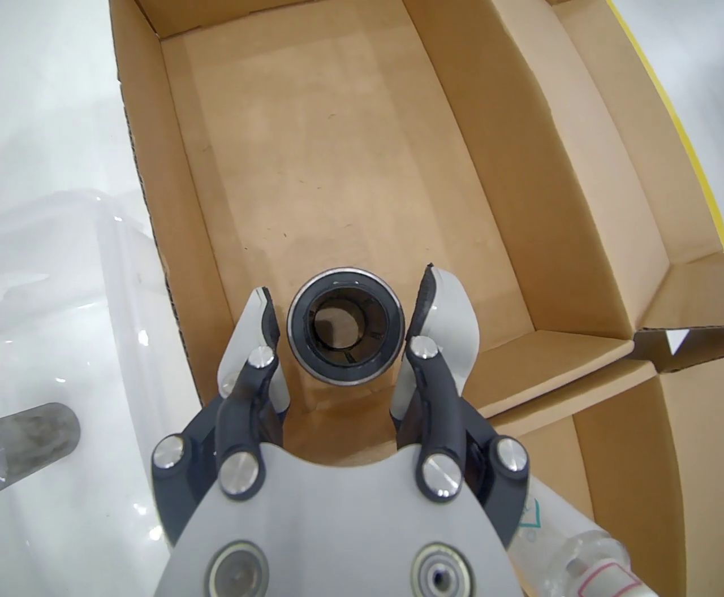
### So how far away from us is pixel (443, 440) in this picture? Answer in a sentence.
Pixel (443, 440) sits about 6.3 centimeters away.

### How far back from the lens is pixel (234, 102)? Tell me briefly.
About 19.4 centimeters from the camera.

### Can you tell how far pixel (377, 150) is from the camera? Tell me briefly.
Maybe 19.7 centimeters.

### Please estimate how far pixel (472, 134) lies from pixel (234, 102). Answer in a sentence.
I'd say 17.6 centimeters.

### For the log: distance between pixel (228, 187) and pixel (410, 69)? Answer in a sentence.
It comes to 16.8 centimeters.

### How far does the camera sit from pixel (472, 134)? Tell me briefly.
Estimated at 19.2 centimeters.

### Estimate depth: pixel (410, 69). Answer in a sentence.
The camera is 20.5 centimeters from pixel (410, 69).

